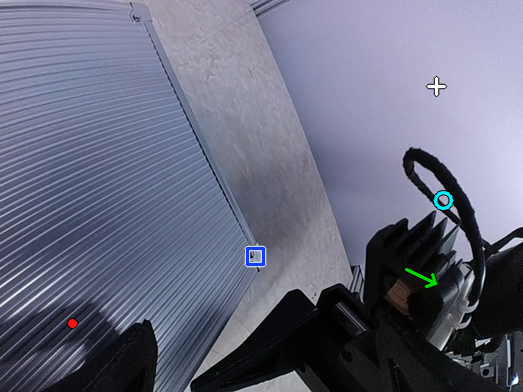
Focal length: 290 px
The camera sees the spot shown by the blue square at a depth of 19.5cm.
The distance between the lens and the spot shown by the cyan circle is 58.6cm.
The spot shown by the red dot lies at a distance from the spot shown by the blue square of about 13.1cm.
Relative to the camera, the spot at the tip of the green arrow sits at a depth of 7.4cm.
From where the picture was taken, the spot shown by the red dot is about 8.1cm away.
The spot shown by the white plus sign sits 54.3cm from the camera.
